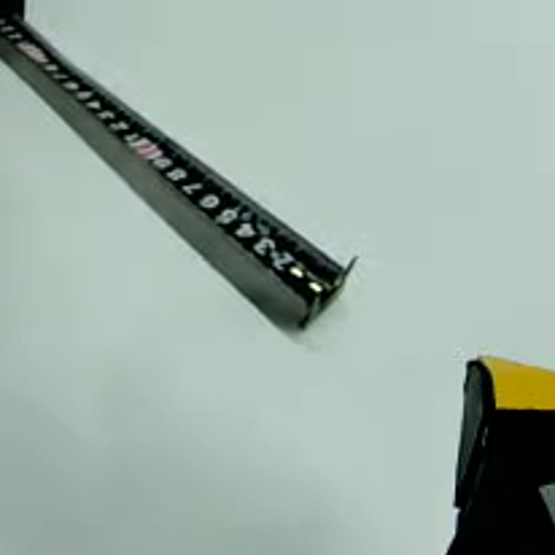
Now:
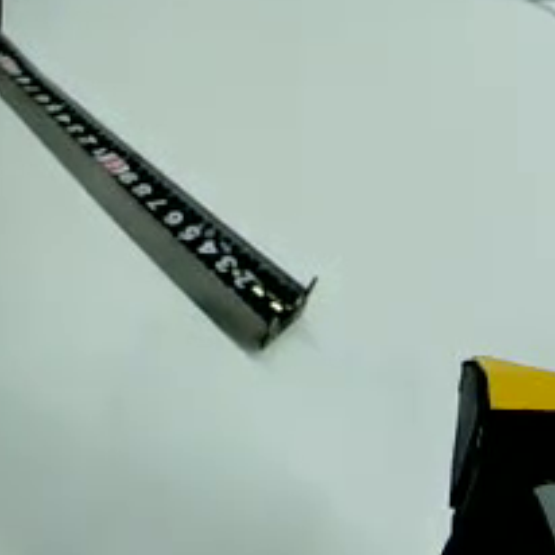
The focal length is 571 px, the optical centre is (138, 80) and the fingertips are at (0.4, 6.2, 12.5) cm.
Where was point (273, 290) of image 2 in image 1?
[312, 271]
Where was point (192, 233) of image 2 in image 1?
[229, 216]
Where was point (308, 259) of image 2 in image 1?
[347, 239]
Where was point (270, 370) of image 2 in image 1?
[308, 351]
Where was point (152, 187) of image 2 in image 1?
[186, 171]
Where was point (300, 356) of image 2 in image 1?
[338, 337]
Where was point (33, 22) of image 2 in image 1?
[57, 10]
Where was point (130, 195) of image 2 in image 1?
[166, 180]
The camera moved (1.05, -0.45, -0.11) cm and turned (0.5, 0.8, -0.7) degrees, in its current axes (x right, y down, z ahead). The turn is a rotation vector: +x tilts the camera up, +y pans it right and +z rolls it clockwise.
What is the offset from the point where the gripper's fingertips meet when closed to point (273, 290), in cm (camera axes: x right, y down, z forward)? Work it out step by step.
In image 1: (312, 271)
Lens distortion: too large to triangulate
Depth by eye ≈ 19.3 cm
Right of the camera ≈ 4.9 cm
Down from the camera ≈ 7.6 cm
From the fingertips = (right, down, depth) − fingertips = (4.9, 7.6, 19.3) − (0.4, 6.2, 12.5) = (4.5, 1.4, 6.8) cm
Between the fingers? no
